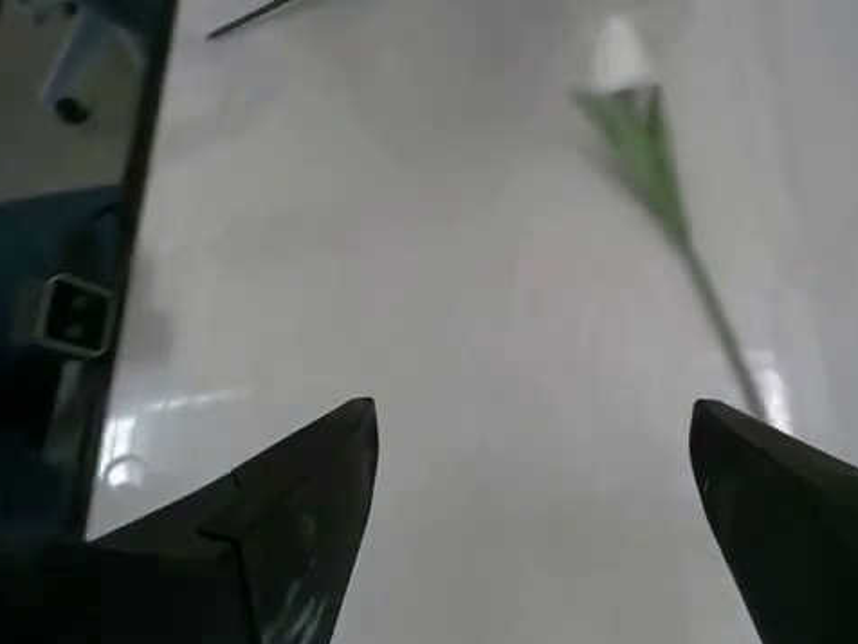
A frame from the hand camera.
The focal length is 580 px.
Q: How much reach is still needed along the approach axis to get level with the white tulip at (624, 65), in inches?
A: The along-axis distance from the fingertips to the white tulip at (624, 65) works out to 9.9 in.
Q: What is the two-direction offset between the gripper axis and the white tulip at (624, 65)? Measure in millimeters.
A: To line the gripper up with the white tulip at (624, 65) in its own frame, it should move 66 mm right and 78 mm up.
